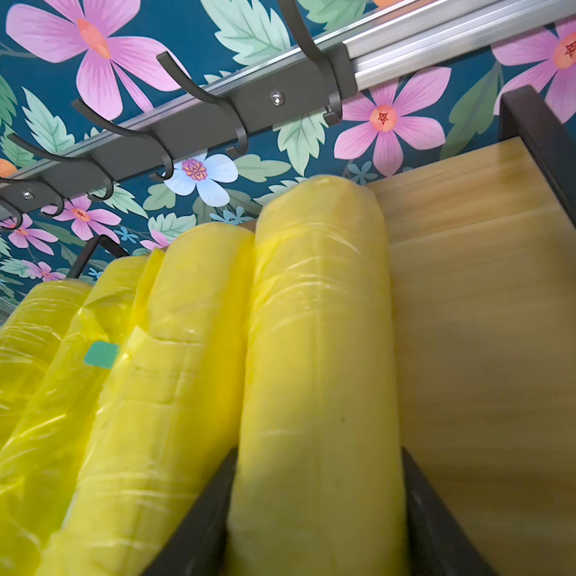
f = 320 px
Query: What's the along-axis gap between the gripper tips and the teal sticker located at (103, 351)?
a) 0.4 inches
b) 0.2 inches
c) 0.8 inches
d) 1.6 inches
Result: d
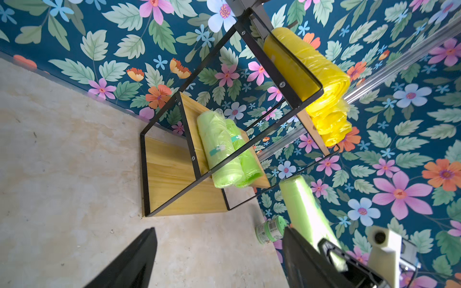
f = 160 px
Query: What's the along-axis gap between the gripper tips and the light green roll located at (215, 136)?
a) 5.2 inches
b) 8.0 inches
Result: b
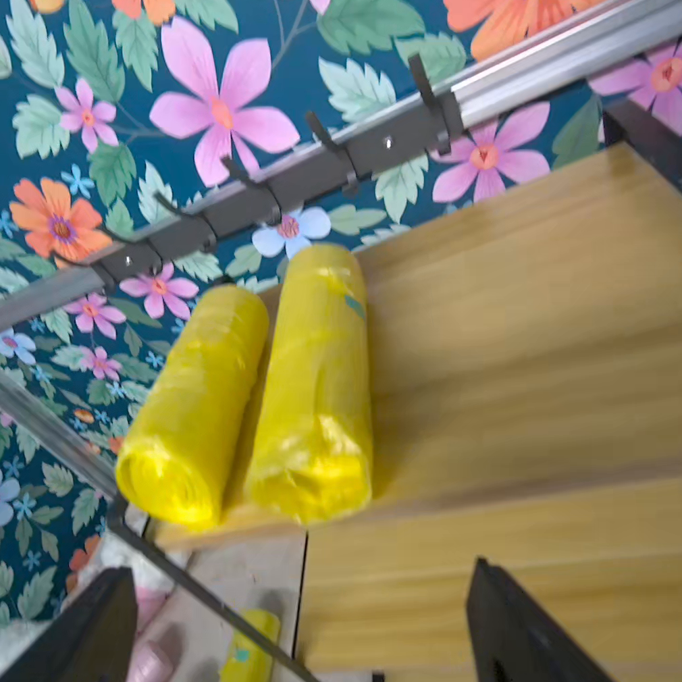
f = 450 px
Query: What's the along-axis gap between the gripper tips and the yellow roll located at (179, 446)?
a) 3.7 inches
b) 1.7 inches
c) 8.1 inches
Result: a
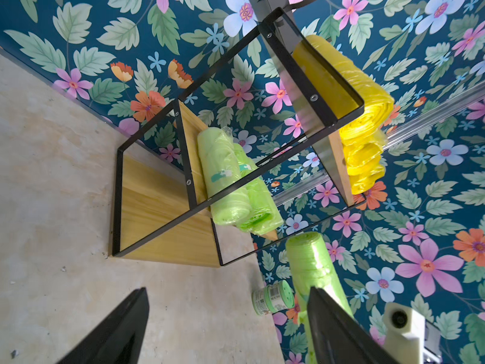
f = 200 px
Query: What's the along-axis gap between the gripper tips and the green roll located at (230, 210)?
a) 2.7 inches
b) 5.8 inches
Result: b
